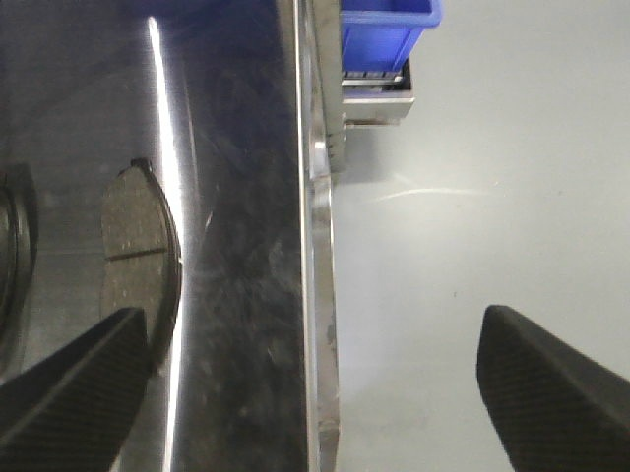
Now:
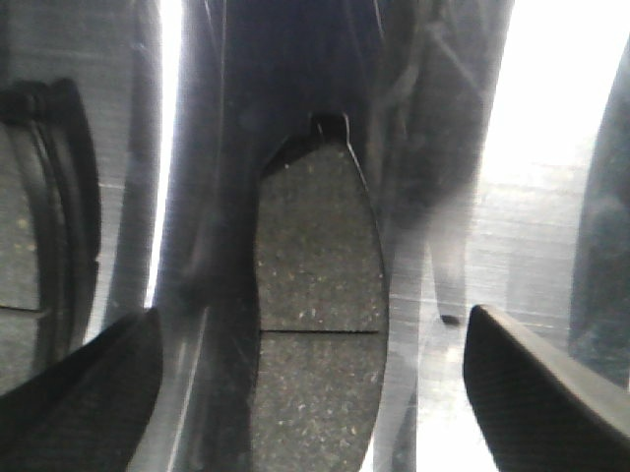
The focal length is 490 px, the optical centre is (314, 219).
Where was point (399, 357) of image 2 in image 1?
[182, 268]
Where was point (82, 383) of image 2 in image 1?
on the gripper
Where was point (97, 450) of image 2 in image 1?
on the gripper
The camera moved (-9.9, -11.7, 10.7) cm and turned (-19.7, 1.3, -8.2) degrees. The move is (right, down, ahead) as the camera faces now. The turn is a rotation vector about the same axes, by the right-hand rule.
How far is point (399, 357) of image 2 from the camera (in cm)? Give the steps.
Same point in image 1: (182, 268)
Lens distortion: small
Without the rotation = (182, 268) rotated by (19.7, -1.3, 8.2) degrees = (172, 76)
Shift in y = 76 - 357 = -281 px
Pixels from centre = 76 - 219 = -143 px
Depth = (focal length * move down - pixels from centre * move ahead) / shift = (490 * (-11.7) - (-143) * 10.7) / (-281) = (-5733 - (-1530.1)) / (-281) = -4202.9 / (-281) = 15.0 cm
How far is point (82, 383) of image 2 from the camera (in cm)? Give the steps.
Same point in image 1: it moves with the camera, so can't triangulate
Depth: about 7.8 cm
